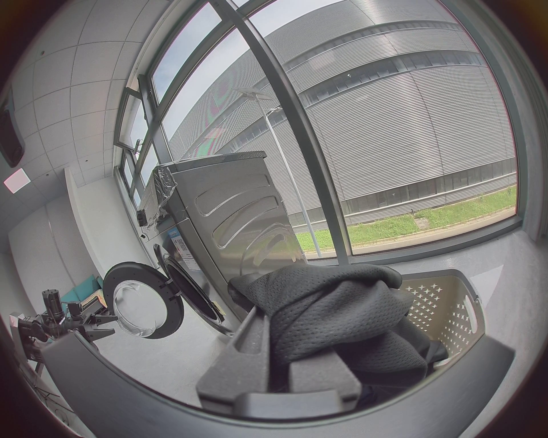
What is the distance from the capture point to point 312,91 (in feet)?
2.112

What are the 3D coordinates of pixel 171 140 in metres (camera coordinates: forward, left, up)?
(1.353, 1.162, 0.891)

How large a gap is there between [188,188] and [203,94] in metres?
1.278

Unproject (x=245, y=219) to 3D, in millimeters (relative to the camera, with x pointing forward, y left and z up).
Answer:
(398, 78, -3)

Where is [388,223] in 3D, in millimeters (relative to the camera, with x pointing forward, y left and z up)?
(758, -690, -32)

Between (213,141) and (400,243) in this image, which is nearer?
(400,243)

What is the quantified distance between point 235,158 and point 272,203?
19.5cm

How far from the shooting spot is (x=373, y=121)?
585 mm

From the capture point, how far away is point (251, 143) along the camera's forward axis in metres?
0.938

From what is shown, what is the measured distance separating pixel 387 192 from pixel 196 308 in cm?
115.5

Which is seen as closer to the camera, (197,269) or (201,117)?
(197,269)

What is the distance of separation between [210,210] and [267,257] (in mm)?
217

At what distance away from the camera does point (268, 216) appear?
1.584 feet

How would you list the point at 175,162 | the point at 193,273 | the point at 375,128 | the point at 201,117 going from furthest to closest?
the point at 201,117, the point at 375,128, the point at 193,273, the point at 175,162

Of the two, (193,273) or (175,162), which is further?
(193,273)

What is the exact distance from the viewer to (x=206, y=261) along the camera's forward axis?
28.3 cm

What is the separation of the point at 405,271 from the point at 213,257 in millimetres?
963

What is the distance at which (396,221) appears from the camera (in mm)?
731

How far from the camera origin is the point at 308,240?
1.044 meters

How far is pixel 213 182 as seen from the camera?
0.332m

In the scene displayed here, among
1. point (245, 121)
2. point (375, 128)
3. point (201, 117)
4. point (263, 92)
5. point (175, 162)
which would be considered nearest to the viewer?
point (175, 162)

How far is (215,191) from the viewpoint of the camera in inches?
13.18

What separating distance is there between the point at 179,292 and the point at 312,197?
88.5 cm
